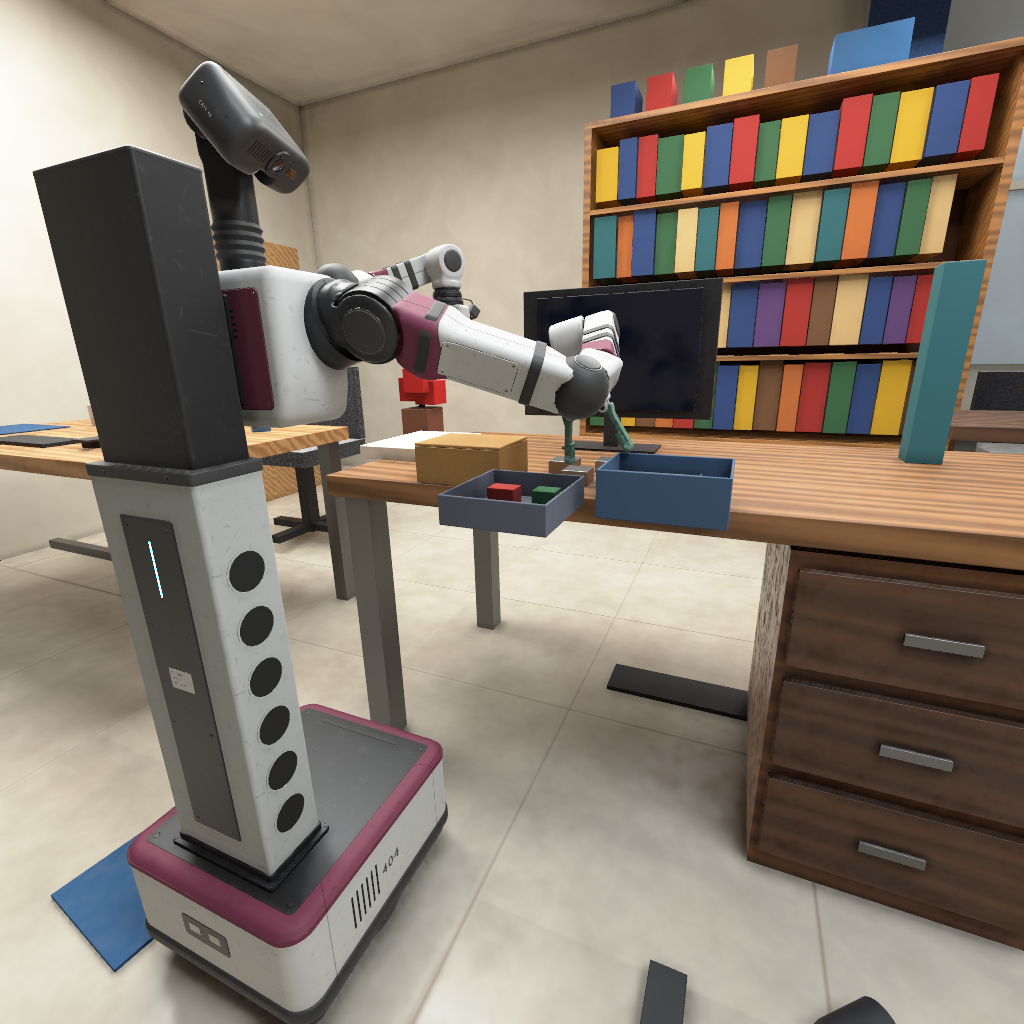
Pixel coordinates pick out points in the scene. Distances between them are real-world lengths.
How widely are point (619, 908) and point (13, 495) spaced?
11.628ft

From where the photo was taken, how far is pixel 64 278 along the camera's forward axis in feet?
2.03

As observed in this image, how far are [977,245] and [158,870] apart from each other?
142.63 inches

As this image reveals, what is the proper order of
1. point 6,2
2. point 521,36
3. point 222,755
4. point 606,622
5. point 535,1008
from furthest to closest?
point 521,36
point 6,2
point 606,622
point 535,1008
point 222,755

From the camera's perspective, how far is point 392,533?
310.0 centimetres

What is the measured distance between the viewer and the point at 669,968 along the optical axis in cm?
85.7

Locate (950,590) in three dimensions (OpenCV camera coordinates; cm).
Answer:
(65.9, 11.8, 78.1)

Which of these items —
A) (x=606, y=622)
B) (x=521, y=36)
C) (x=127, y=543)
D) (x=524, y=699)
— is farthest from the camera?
(x=521, y=36)

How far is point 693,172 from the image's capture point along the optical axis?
270.3 cm

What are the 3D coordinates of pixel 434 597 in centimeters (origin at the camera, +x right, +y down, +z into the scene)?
(-33.7, 37.2, 226.1)

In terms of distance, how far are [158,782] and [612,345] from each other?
1.48m

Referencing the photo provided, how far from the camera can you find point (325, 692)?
163.0 centimetres

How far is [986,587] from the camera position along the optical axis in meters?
0.77

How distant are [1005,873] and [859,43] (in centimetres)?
319.9

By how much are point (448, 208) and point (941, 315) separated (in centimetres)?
374.1

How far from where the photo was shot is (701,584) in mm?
2333

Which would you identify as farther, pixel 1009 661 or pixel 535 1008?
pixel 535 1008

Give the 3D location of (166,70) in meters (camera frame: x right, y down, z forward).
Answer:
(-2.208, -2.822, 3.321)

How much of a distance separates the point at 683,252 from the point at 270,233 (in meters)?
3.25

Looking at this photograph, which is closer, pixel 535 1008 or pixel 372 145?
pixel 535 1008

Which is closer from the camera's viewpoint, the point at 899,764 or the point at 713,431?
the point at 899,764

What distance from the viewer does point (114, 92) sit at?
10.077 feet

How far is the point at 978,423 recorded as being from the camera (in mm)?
1820
